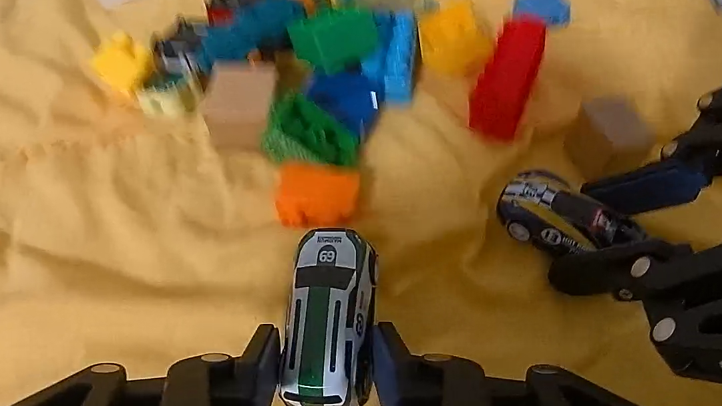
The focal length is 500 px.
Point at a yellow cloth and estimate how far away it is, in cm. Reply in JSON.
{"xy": [45, 229], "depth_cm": 19.6}
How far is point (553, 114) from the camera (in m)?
0.214
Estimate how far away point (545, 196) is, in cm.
17.2
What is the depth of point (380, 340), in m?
0.124
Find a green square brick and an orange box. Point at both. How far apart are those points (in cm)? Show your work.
Green square brick: at (330, 39), depth: about 21.2 cm
Orange box: at (312, 193), depth: about 18.4 cm
Difference across the image: about 7.1 cm
Depth difference = 21.2 - 18.4 = 2.8 cm
Distance = sqrt(difference across the image^2 + depth difference^2) = sqrt(7.1^2 + 2.8^2) = 7.6 cm
